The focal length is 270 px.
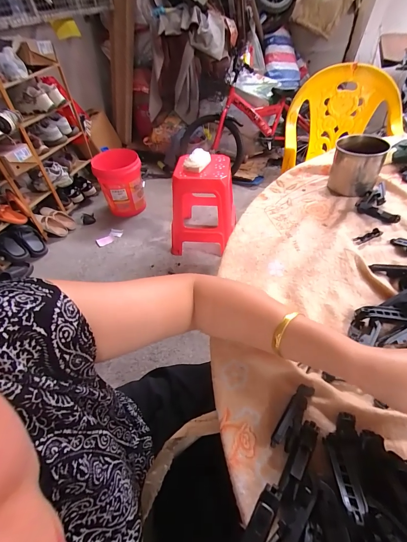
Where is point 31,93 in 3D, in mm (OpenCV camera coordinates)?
(-830, -857, 1295)

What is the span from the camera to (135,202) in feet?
5.628

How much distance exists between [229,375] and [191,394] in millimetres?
248

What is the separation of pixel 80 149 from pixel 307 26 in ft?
6.498

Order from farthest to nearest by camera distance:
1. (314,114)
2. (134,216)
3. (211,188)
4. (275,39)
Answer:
1. (275,39)
2. (134,216)
3. (314,114)
4. (211,188)

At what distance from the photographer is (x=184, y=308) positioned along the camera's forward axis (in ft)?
1.082

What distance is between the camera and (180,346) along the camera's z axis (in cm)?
116.6

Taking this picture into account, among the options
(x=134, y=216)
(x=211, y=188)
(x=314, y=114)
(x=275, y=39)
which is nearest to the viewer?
(x=211, y=188)

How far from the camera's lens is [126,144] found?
206.1 centimetres

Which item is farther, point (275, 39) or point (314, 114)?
point (275, 39)

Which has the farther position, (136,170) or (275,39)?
(275,39)

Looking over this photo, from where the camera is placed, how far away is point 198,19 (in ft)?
5.423

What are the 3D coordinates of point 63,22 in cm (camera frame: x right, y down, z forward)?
(-66.1, -116.9, 126.2)

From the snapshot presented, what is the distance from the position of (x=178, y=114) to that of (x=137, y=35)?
0.551m

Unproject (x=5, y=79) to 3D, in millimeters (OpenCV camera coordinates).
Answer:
(-864, -835, 1169)

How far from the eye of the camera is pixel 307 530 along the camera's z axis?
225 millimetres

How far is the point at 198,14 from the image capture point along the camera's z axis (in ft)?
5.553

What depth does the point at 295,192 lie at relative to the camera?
576 mm

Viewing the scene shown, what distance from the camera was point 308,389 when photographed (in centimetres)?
30.1

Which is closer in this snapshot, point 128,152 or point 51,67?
point 51,67

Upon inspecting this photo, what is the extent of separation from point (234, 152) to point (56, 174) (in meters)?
1.234

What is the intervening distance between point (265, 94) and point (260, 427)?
2175 mm

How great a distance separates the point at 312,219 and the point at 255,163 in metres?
1.788
